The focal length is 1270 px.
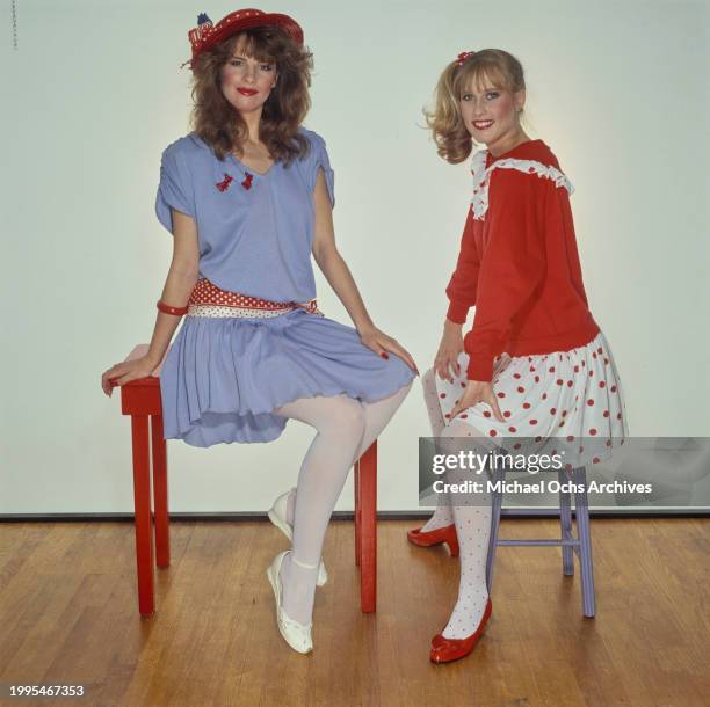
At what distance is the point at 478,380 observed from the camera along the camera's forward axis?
296 cm

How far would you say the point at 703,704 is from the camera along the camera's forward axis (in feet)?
8.85

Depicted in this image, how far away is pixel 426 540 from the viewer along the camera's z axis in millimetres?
3637

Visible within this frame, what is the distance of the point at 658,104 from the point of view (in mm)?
3990

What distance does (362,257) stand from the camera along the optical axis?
405 centimetres

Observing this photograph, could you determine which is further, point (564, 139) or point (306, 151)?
point (564, 139)

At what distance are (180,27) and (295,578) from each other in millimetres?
1838

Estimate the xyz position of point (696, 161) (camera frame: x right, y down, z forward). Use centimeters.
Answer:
(108, -61, 401)

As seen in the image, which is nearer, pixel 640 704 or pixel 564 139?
pixel 640 704

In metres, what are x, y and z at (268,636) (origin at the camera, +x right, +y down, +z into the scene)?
(-0.21, 0.68, 3.02)

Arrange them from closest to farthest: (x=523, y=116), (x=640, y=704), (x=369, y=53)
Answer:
(x=640, y=704), (x=523, y=116), (x=369, y=53)

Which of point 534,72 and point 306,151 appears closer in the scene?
point 306,151

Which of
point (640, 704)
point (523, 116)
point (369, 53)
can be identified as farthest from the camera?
point (369, 53)

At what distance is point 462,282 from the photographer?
3361mm

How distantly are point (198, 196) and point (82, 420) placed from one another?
53.8 inches

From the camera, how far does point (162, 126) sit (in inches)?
156

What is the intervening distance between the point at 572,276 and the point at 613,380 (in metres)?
0.28

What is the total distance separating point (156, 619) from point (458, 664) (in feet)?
2.53

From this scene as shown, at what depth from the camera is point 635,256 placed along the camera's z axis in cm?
405

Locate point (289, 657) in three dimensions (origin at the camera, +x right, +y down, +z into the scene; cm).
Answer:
(-15, 70, 291)

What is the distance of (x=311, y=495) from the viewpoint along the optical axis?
9.75ft

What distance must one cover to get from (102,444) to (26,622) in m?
1.06

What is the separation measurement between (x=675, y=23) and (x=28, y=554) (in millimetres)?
2525
